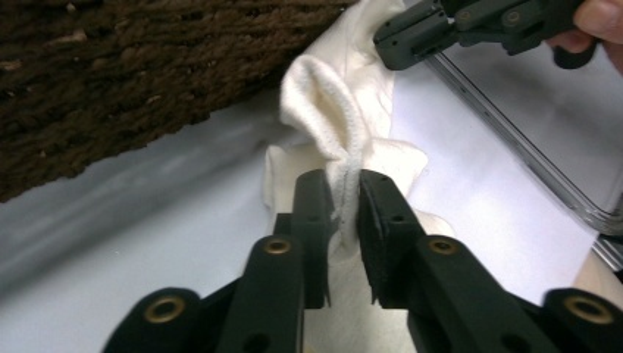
From this vantage point, how far off is the spot at (210,218)? Round it. Answer: 13 centimetres
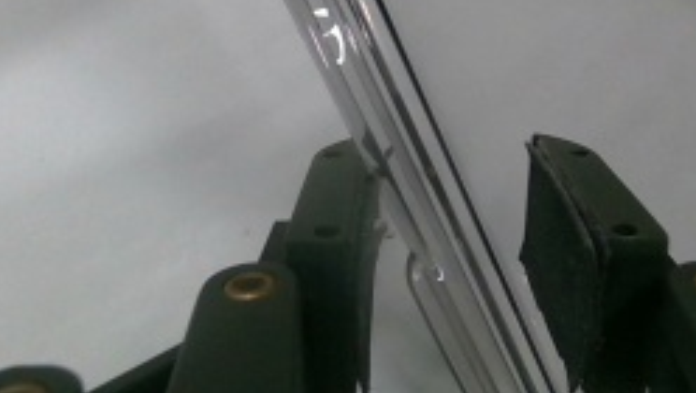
From this vantage point, how far off is the spot at (599,301)? Round it. Answer: 8 centimetres
